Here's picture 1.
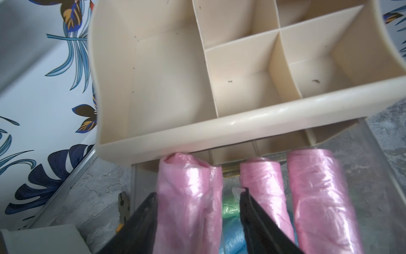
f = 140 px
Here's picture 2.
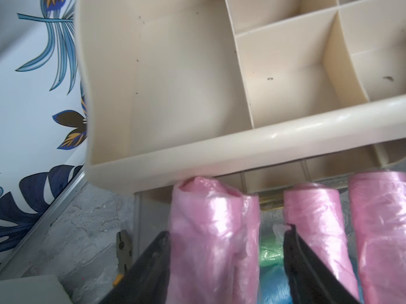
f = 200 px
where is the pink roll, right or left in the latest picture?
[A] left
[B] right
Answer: [B]
